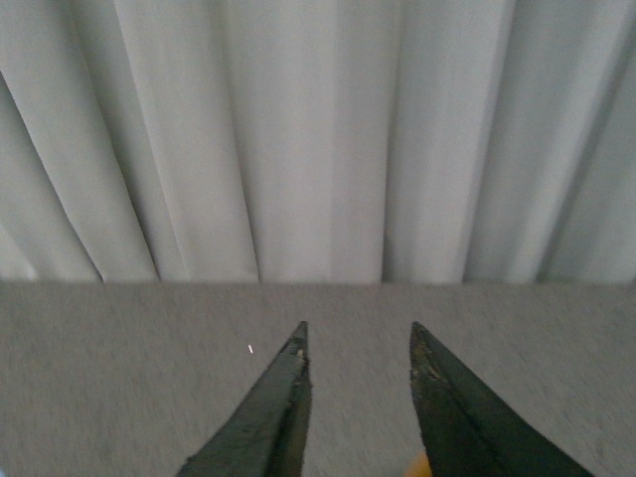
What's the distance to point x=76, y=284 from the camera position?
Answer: 0.56 m
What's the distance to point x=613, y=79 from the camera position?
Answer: 0.41 m
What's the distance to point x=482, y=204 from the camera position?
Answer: 0.51 m
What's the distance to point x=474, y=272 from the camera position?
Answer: 0.57 m
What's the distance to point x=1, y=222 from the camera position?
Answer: 0.53 m
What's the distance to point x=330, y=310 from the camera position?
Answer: 0.51 m
